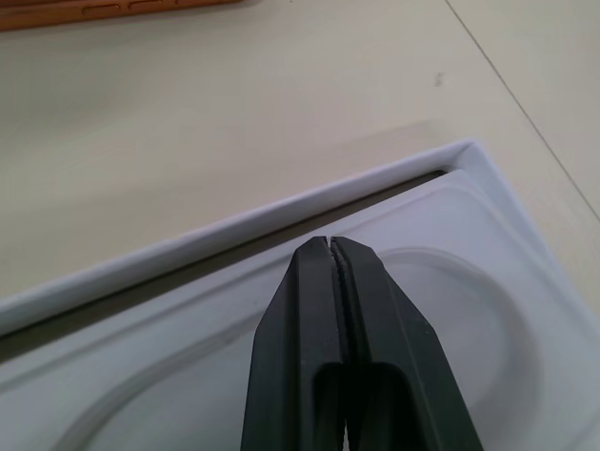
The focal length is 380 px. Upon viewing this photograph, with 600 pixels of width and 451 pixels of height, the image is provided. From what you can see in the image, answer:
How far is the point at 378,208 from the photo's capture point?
114 mm

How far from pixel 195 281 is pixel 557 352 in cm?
10.1

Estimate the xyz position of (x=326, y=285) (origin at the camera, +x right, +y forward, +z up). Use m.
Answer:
(0.005, 0.072, -0.011)

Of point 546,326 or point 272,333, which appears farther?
point 546,326

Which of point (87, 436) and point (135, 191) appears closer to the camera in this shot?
point (87, 436)

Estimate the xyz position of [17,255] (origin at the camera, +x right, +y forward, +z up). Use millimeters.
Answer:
(-68, 88, -7)

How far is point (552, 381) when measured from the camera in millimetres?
102

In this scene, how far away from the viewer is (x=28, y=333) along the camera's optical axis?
0.078 metres

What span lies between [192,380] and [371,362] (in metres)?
0.044

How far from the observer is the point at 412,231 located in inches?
4.44

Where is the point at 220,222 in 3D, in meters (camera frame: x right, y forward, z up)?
(-0.019, 0.091, 0.001)

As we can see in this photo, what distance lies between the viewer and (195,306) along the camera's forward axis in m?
0.087

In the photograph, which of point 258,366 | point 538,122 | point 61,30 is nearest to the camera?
point 258,366

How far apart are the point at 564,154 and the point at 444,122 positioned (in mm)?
65

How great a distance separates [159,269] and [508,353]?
0.095 metres

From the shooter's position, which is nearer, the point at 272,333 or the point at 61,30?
the point at 272,333

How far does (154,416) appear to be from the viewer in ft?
0.256

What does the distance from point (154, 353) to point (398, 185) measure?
0.277ft

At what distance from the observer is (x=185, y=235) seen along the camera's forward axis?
0.287 ft

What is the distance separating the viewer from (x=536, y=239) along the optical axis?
0.399 ft

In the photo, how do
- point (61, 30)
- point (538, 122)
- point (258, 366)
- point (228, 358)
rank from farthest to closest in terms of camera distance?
point (538, 122) > point (61, 30) > point (228, 358) > point (258, 366)

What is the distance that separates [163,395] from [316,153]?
83mm

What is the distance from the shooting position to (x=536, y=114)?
17.5 centimetres
